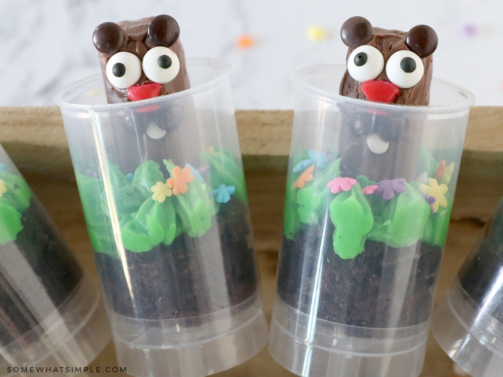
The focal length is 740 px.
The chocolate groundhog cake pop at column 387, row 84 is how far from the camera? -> Roughly 22.2 cm.
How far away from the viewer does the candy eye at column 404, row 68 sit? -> Depth: 21.9 cm.
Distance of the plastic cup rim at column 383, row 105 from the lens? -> Roughly 21.7 cm from the viewpoint.
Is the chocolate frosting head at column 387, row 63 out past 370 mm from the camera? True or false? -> False.
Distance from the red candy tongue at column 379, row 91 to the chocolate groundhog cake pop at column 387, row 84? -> roughly 0.3 cm
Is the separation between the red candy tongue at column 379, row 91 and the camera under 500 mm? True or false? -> True.
